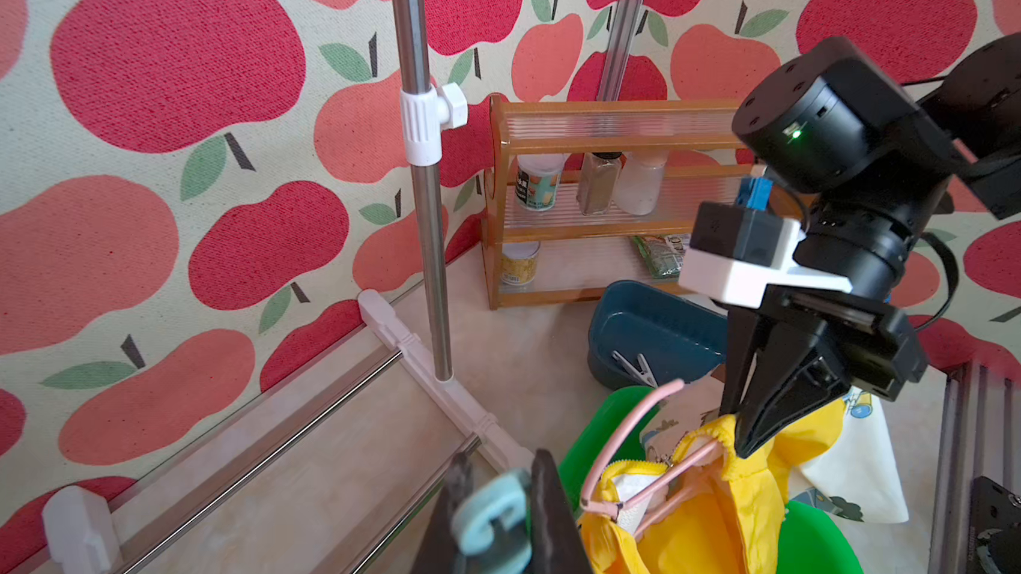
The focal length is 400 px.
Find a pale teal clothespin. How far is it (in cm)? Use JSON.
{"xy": [487, 525], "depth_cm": 7.1}
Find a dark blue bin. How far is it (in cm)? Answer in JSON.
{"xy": [644, 319], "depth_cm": 66.1}
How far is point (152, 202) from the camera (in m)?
0.372
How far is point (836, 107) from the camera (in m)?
0.206
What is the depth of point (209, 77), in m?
0.364
